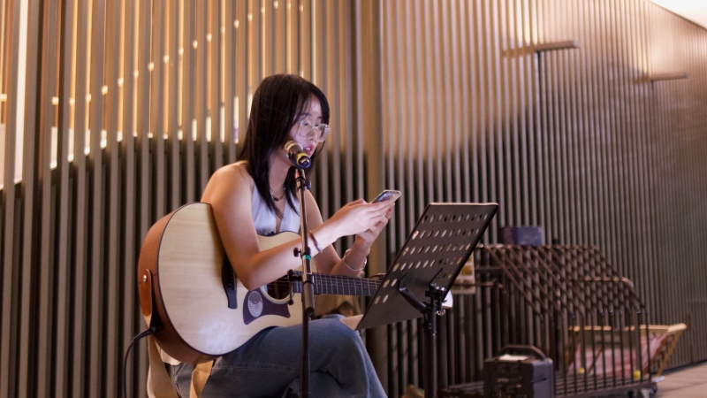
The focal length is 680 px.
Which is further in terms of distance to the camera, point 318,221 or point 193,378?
point 318,221

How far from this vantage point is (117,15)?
3.70 metres

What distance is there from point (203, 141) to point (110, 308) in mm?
1081

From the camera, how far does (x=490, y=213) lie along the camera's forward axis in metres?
2.31

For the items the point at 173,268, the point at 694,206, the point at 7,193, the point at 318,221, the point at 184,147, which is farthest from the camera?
the point at 694,206

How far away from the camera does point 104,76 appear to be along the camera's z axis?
371 centimetres

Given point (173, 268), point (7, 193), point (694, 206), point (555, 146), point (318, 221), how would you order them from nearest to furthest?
1. point (173, 268)
2. point (318, 221)
3. point (7, 193)
4. point (555, 146)
5. point (694, 206)

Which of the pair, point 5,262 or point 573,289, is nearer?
point 5,262

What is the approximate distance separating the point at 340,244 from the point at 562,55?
11.2 ft

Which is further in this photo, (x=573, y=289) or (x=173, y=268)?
(x=573, y=289)

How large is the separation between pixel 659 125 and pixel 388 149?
15.3 feet

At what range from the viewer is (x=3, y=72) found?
347 cm

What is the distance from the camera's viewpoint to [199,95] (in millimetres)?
4020

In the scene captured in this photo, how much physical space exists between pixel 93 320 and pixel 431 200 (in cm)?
271

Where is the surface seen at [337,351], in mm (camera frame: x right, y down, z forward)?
(-49, 461, 2061)

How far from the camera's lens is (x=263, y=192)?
2434mm

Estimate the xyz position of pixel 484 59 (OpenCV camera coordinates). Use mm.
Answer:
(1123, -1191, 5836)

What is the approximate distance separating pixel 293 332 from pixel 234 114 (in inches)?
92.0

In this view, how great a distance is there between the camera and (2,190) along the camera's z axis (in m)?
3.41

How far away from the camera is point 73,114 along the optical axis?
3.59 metres

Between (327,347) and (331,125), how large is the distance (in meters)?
2.83

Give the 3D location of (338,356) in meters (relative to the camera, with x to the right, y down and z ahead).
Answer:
(-0.05, 0.48, 2.06)

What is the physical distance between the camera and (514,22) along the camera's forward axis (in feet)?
20.3
